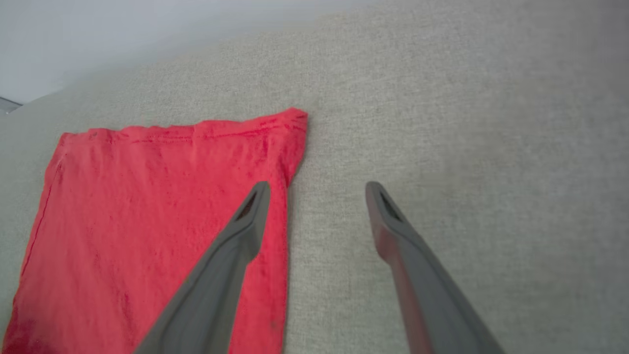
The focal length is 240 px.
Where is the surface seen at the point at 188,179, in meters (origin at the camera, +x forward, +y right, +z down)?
(0.216, -0.112, 0.005)

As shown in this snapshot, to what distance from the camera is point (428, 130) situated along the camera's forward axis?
0.555 feet

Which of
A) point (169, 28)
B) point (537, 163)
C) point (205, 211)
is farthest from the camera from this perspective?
point (169, 28)

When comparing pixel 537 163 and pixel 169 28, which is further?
pixel 169 28

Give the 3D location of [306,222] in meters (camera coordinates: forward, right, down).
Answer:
(0.174, -0.004, 0.036)

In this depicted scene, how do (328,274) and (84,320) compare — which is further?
(84,320)

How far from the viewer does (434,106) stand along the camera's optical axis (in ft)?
0.57

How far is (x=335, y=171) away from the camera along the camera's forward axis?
17.9cm

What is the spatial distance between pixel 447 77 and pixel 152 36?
52.9 cm

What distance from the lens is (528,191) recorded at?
0.14m

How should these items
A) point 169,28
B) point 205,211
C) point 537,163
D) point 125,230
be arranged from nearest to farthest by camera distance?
point 537,163 → point 205,211 → point 125,230 → point 169,28

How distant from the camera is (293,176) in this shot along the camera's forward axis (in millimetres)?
187

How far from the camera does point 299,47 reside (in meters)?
0.23

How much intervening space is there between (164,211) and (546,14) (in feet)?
1.17

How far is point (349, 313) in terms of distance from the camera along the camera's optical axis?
5.95 inches

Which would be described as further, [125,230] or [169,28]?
[169,28]

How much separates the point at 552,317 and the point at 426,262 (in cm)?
12.9

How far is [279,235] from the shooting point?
174mm

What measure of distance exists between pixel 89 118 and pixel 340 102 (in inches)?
12.96

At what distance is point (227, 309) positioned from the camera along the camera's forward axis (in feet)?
0.20

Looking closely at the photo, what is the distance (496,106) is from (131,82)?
0.39 m

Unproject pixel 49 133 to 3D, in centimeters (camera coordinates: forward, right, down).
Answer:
(32.6, -37.8, -5.7)

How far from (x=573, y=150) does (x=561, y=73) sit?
5.8 cm
